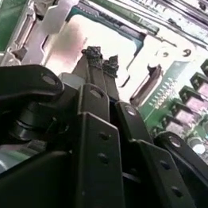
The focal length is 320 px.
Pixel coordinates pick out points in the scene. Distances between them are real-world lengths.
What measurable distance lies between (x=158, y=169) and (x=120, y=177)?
16mm

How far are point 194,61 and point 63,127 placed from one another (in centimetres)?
10.2

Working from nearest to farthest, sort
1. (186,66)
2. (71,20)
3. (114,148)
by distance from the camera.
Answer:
(114,148) → (71,20) → (186,66)

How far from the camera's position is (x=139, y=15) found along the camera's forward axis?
0.164m

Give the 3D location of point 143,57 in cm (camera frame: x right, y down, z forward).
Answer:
(2.1, -2.5, 17.2)

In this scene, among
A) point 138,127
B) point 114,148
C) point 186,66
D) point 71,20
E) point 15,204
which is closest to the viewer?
point 15,204

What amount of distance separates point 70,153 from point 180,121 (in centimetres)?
12.1

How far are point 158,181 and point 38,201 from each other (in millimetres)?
33

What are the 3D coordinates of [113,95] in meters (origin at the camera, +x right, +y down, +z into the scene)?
(0.004, -0.004, 0.135)

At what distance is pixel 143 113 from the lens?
0.200 meters

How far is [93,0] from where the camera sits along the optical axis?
0.512ft

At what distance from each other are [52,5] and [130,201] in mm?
106

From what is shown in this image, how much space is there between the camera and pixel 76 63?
0.170 meters

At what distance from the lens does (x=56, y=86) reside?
4.43 inches

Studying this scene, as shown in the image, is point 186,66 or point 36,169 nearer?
point 36,169

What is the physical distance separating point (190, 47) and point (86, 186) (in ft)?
0.415

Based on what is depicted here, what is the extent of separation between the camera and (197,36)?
173 mm

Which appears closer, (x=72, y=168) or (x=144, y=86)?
(x=72, y=168)

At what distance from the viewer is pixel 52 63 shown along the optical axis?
16.9 centimetres

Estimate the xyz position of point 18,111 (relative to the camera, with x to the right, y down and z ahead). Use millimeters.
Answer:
(-29, 3, 103)

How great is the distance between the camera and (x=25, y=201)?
6.8cm

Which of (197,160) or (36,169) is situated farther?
(197,160)

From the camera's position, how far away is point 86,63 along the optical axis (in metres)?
0.148
